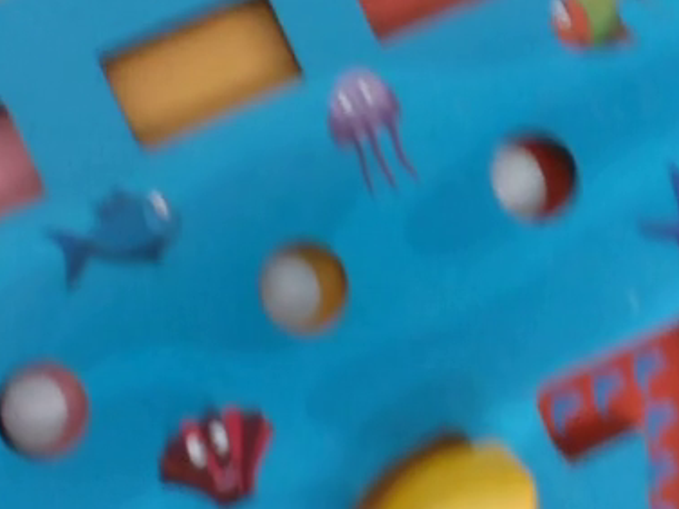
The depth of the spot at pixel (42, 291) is 15 centimetres.
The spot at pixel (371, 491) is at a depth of 15 centimetres.
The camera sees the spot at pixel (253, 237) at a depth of 15 centimetres.
